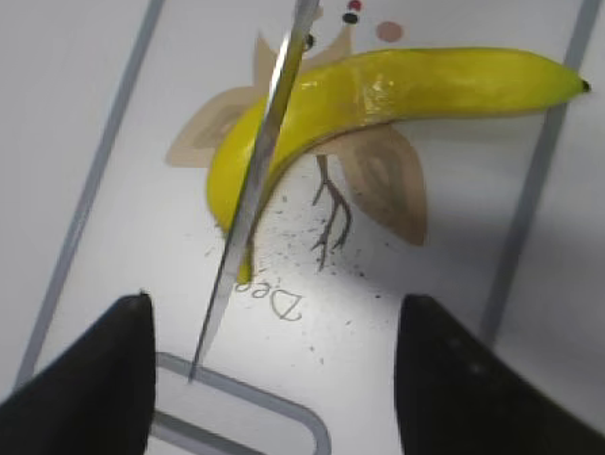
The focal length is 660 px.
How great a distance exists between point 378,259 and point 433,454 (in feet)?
0.76

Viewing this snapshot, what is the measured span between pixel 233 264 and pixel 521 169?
147 mm

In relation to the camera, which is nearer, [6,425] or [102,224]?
[6,425]

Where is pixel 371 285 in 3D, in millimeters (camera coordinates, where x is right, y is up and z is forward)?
(34, -28, 332)

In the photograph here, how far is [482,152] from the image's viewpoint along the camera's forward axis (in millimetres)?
327

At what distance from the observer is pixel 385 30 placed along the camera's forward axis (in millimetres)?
332

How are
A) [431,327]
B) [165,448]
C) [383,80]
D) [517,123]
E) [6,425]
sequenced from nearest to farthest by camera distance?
[6,425] < [431,327] < [383,80] < [517,123] < [165,448]

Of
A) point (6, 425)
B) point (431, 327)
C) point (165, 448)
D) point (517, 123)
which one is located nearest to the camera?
point (6, 425)

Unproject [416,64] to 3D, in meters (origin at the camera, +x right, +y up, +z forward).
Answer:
(0.052, 0.074, 0.301)

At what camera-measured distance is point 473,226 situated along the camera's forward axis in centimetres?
32.7

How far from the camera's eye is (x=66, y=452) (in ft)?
0.25

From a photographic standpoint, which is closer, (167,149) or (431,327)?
(431,327)

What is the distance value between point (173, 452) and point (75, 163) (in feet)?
0.53

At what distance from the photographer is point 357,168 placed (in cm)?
33.2

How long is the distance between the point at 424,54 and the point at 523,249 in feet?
0.35

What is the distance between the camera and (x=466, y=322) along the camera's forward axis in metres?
0.33

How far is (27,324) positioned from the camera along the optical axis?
0.36m

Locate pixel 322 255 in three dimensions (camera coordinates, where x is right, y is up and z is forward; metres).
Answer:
(0.010, -0.014, 0.334)

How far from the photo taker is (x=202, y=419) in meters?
0.35

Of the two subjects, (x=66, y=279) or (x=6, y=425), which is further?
(x=66, y=279)

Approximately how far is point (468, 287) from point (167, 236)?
153 millimetres

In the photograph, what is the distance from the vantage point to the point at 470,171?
1.073ft

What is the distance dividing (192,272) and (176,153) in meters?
0.06
